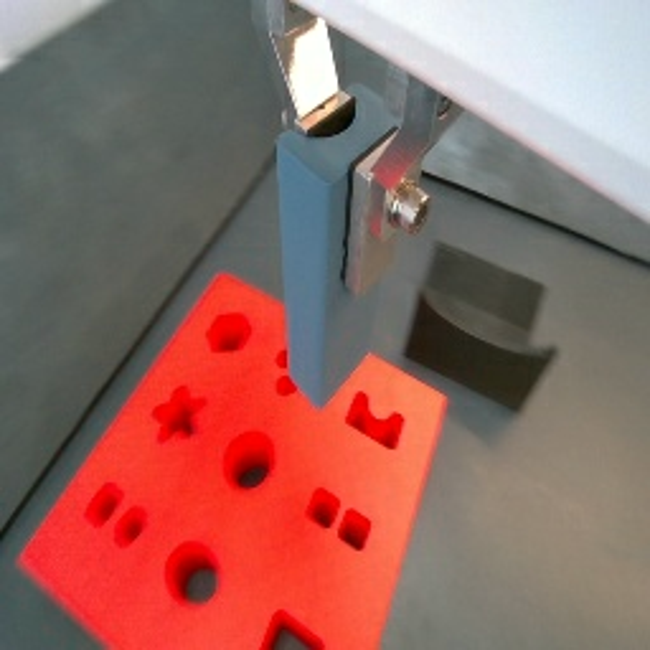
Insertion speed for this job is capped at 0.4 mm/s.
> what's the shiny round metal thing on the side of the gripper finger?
A screw head
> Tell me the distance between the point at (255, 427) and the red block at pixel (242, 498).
roughly 43 mm
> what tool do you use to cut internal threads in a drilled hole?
A tap
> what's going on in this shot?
A metal gripper is holding a long blue block above a red board with variously shaped holes, with a dark curved-cutout block off to the side.
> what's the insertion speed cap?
The insertion speed is capped at 0.4 mm/s.
